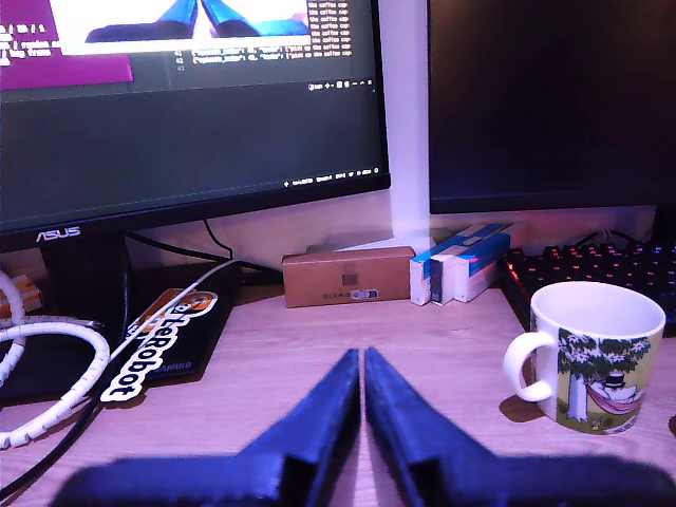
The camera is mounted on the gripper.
depth of the spot at [379, 331]: 484 millimeters
cup position in the image: [592, 358]
LeRobot sticker position in the image: [160, 342]
depth of the spot at [74, 332]: 457 millimeters
